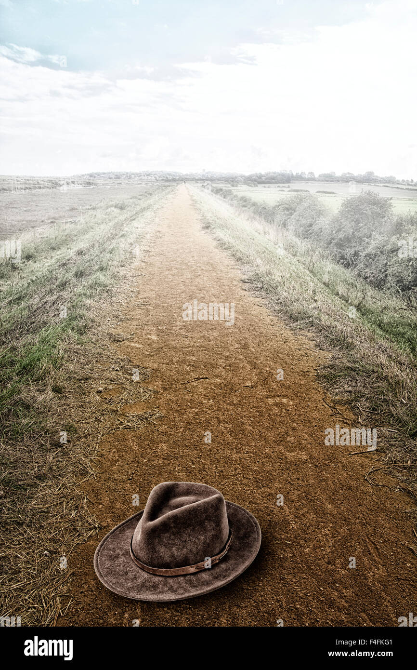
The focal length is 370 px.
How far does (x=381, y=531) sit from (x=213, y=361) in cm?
317

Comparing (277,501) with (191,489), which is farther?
(277,501)

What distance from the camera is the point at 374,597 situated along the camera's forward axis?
2352 mm

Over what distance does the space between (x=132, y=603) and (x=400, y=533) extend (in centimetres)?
201

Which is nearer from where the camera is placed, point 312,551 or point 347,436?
point 312,551

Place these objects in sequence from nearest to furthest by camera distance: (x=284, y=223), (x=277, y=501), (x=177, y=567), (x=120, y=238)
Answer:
(x=177, y=567) → (x=277, y=501) → (x=120, y=238) → (x=284, y=223)

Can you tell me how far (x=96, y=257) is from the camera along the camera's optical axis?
11.3m

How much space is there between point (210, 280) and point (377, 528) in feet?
24.9

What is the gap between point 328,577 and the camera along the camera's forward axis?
245 cm

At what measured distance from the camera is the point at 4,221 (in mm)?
23750

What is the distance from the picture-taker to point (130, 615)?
217cm

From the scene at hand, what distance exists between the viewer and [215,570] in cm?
232

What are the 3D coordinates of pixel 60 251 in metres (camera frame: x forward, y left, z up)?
(13.70, 5.41, 3.06)

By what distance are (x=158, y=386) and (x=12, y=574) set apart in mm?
2602

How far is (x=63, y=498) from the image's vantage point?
305 centimetres

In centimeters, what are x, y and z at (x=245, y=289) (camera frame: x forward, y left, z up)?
(907, -90, 109)

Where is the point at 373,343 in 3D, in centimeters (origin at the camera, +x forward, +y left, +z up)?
(616, -272, -15)

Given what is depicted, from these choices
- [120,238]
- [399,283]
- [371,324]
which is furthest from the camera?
[120,238]

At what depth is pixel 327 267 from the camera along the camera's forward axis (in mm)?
13352

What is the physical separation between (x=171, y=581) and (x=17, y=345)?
4.38 meters

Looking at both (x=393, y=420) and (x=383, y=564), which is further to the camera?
(x=393, y=420)

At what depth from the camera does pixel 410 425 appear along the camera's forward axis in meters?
3.99

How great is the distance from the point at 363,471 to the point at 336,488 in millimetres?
401
